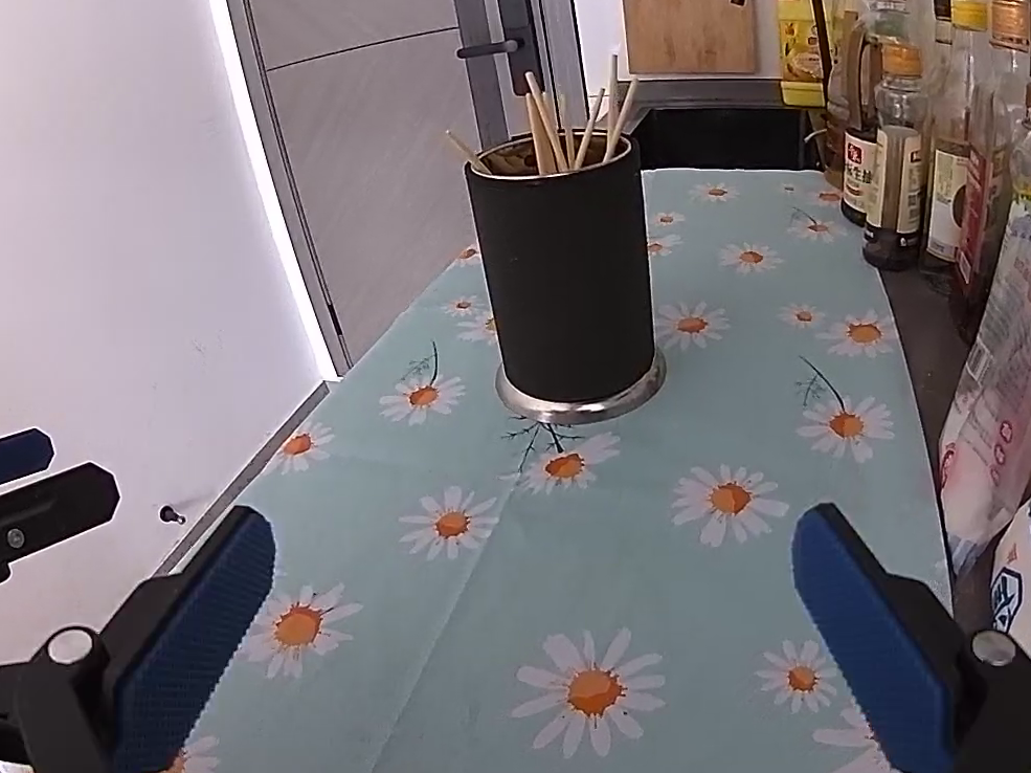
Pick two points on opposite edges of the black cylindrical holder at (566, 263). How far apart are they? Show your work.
Actual span ≈ 9.9 cm
Edges: (488, 286), (648, 269)
Span in the image = sqrt((648 - 488)^2 + (286 - 269)^2) = 161 px
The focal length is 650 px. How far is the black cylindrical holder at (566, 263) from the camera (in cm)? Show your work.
Depth = focal length * actual span / span in the image = 650 * 9.9 / 161 = 40.0 cm
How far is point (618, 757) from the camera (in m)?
0.218
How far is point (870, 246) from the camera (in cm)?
52.0
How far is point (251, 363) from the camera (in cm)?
173.1
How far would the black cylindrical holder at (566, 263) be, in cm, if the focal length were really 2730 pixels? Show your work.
Depth = focal length * actual span / span in the image = 2730 * 9.9 / 161 = 167.9 cm
